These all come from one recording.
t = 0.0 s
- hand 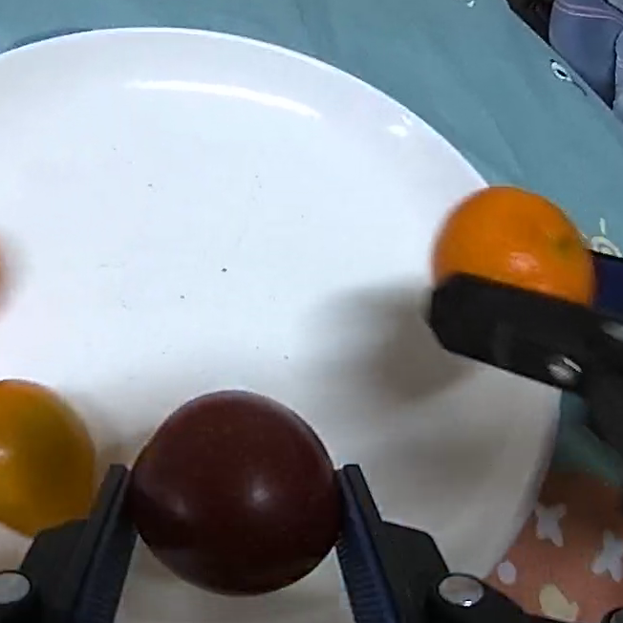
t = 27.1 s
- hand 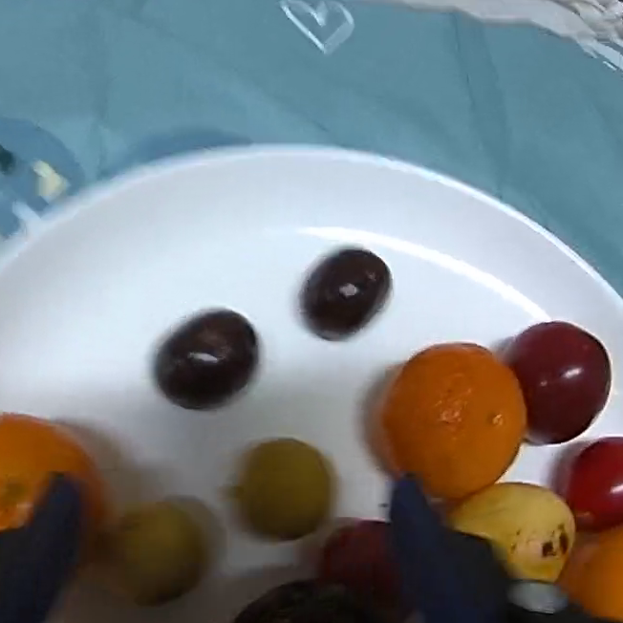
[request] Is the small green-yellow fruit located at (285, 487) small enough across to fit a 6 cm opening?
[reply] Yes.
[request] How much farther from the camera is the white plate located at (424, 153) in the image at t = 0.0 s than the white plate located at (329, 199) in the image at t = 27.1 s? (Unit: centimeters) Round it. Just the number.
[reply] 4
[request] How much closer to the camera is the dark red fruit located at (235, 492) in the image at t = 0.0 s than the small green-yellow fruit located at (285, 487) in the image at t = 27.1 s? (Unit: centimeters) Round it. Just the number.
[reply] 5
